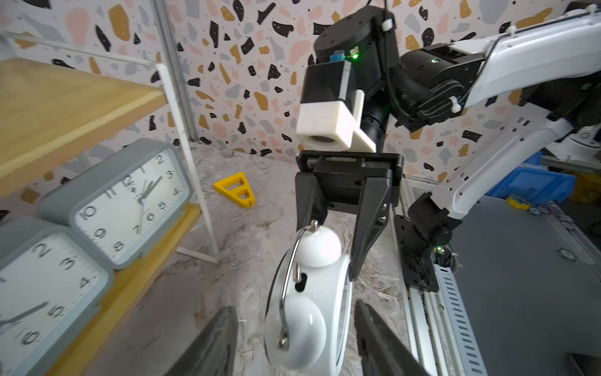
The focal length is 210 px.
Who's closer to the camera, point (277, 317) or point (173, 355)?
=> Point (277, 317)
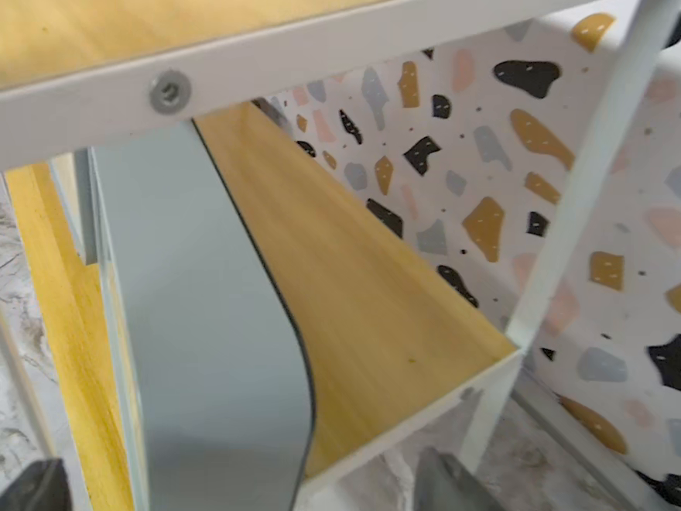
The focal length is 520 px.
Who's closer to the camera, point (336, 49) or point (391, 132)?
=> Point (336, 49)
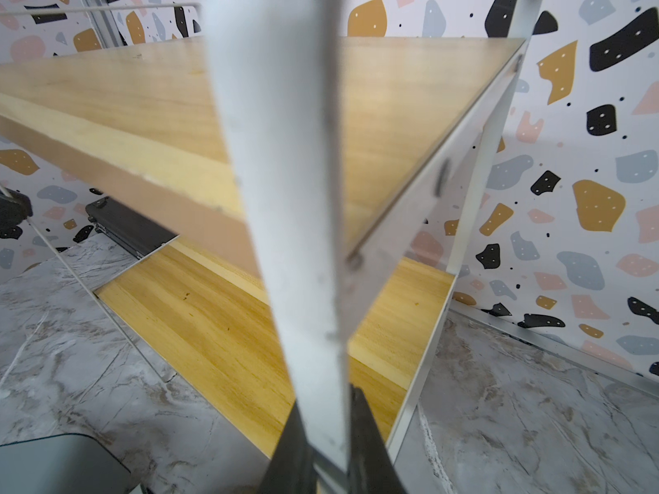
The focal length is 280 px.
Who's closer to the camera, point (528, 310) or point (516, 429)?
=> Point (516, 429)
